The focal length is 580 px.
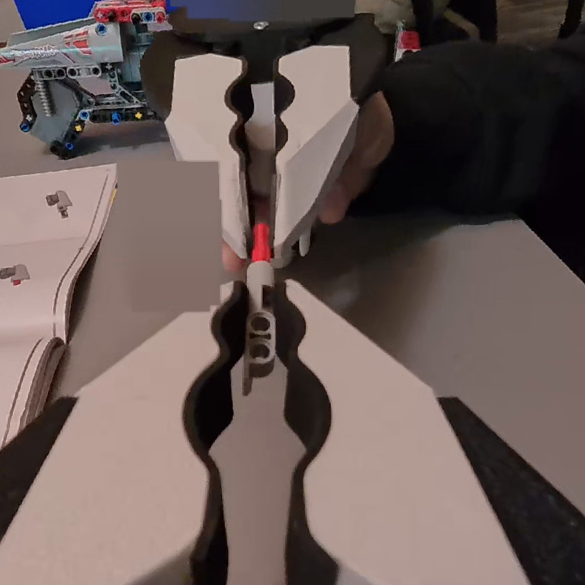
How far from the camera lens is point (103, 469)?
7.8cm

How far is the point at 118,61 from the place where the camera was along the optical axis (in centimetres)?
42.8

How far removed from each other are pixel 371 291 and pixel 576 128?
0.136 meters

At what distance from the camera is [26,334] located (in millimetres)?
273

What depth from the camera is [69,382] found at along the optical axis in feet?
0.835

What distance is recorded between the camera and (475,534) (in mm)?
72

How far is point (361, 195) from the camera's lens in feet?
1.122

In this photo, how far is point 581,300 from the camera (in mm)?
277

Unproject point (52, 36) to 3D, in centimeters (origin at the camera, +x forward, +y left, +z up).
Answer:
(39.4, 16.3, 16.7)

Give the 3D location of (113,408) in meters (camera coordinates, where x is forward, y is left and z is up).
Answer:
(0.090, 0.030, -0.019)

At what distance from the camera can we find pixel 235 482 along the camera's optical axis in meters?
0.209

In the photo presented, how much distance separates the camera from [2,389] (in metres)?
0.233

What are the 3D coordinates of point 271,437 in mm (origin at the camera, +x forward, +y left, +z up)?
(224, 10, -59)

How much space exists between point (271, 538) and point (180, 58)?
0.178 metres
